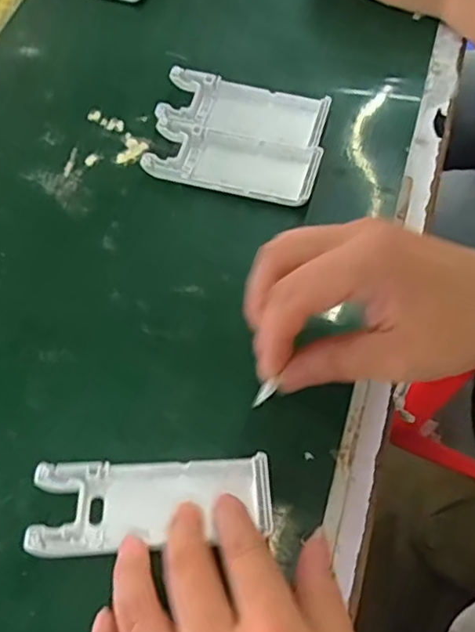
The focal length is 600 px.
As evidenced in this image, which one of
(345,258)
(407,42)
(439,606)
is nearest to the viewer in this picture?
(345,258)

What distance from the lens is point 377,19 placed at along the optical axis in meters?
0.454

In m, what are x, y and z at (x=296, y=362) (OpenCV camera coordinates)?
(0.024, 0.019, 0.244)

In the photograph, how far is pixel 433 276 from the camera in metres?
0.226

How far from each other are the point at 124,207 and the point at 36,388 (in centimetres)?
12.2

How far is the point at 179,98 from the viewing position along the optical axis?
399 mm

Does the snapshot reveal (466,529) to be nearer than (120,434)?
No

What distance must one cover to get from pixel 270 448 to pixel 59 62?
12.00 inches

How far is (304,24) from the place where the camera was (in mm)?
460

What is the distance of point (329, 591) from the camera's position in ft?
0.761

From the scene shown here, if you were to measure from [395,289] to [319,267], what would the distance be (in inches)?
1.15

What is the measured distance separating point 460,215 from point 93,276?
359mm

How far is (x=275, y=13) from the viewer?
0.473 metres

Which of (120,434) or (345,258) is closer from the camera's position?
(345,258)

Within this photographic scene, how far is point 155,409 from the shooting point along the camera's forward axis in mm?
306

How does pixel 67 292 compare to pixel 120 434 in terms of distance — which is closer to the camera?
pixel 120 434

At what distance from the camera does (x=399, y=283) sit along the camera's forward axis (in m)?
0.223

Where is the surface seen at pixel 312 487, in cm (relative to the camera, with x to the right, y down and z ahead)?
(3.6, 8.2, 28.4)

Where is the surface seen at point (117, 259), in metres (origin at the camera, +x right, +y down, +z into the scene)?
(-0.070, -0.032, 0.354)

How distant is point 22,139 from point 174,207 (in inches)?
4.52

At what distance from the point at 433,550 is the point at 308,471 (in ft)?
0.587

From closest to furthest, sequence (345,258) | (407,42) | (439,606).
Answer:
(345,258) < (439,606) < (407,42)

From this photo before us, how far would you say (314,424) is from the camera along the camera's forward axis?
0.298m
